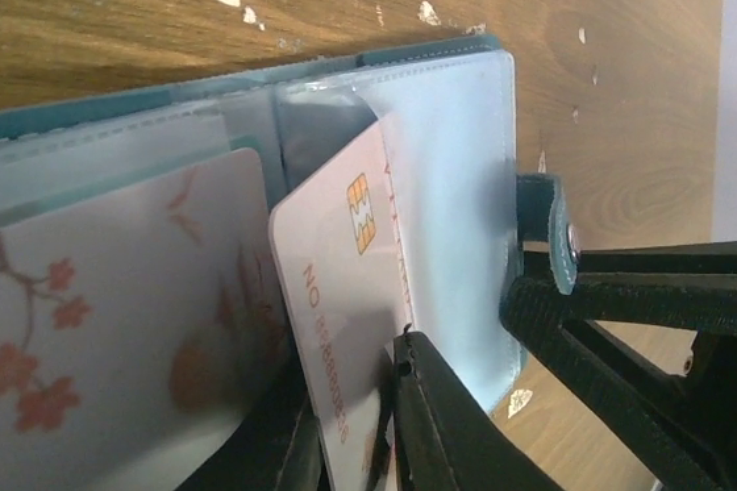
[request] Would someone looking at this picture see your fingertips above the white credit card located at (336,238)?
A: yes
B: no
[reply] B
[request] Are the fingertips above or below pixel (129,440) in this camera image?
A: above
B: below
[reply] A
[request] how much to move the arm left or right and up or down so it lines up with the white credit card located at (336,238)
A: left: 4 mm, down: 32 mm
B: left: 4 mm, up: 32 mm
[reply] B
